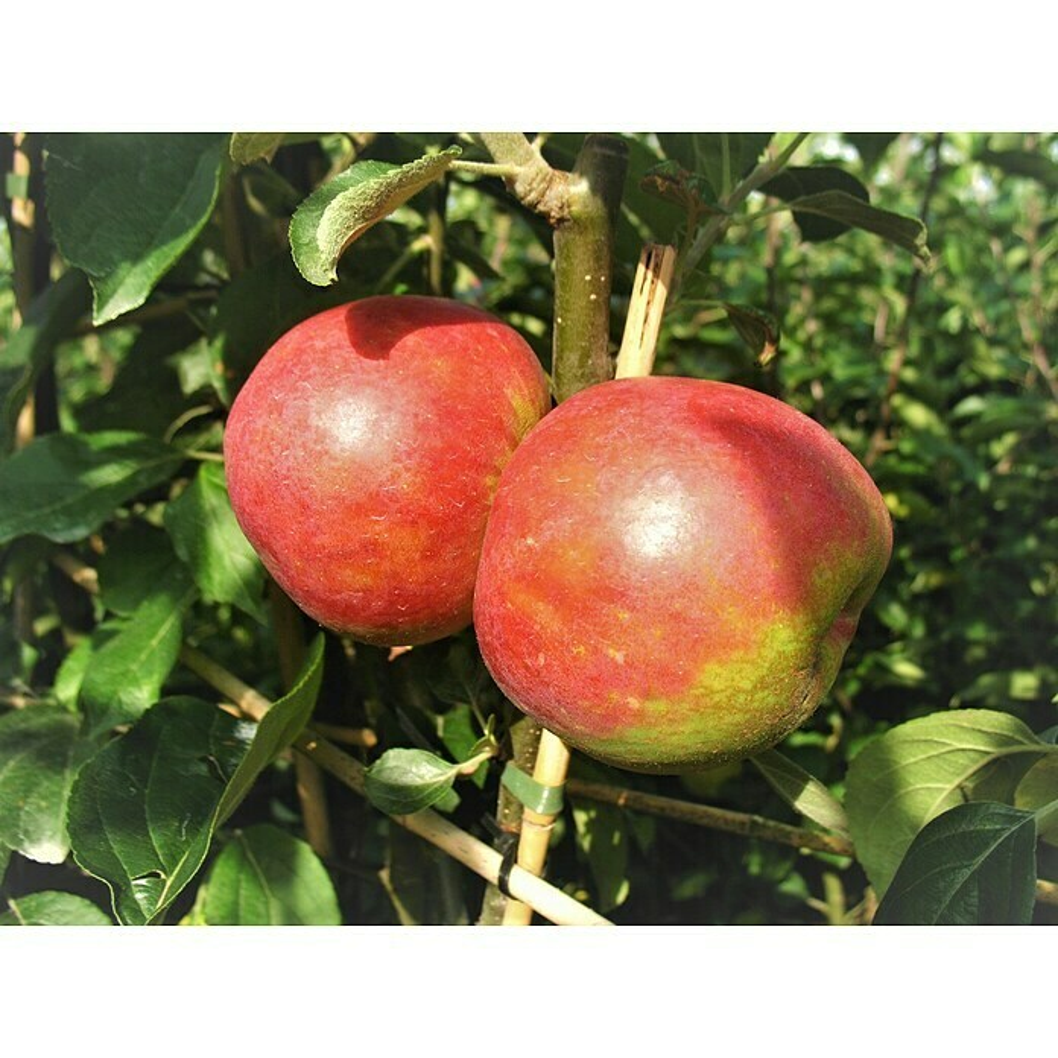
### Need depth of the apple @ (675,572) from the camera.
Around 288 mm

### The fuzzy leaf @ (354,209) is how far from the camera?
Around 297 mm

### In the real world, how wide is the apple @ (675,572)?
Around 79 mm

### Give the depth of the bamboo stake @ (627,367) relative to the camera.
Around 333 mm

